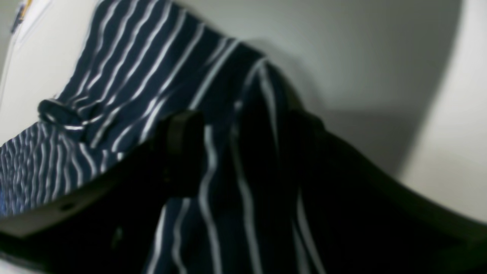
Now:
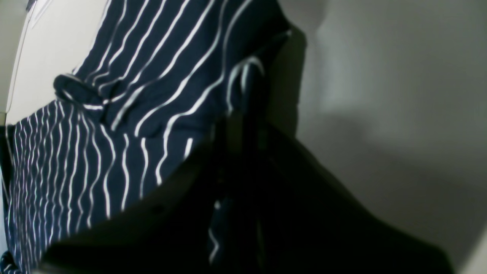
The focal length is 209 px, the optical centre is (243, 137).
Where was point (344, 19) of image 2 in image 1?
[273, 57]
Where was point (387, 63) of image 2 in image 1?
[302, 91]
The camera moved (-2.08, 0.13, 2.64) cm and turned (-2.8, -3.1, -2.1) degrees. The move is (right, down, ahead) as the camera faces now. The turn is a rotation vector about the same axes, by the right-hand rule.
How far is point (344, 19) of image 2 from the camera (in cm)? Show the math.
Match in image 1: (273, 57)
Lens distortion: small
Without the rotation = (273, 57) rotated by (2.8, 3.1, 2.1) degrees = (289, 46)
Disparity in x = 289 − 344 = -55 px
Pixels from centre = 289 − 243 = 46 px
Depth = (focal length × move right − pixels from centre × move ahead) ÷ disparity = (209 × (-2.08) − 46 × 2.64) ÷ (-55) = (-434.72 − 121.44) ÷ (-55) = -556.16 ÷ (-55) = 10.1 cm
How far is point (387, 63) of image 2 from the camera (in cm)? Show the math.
Match in image 1: (302, 91)
Lens distortion: small
Without the rotation = (302, 91) rotated by (2.8, 3.1, 2.1) degrees = (317, 82)
Disparity in x = 317 − 387 = -70 px
Pixels from centre = 317 − 243 = 74 px
Depth = (focal length × move right − pixels from centre × move ahead) ÷ disparity = (209 × (-2.08) − 74 × 2.64) ÷ (-70) = (-434.72 − 195.36) ÷ (-70) = -630.08 ÷ (-70) = 9.0 cm
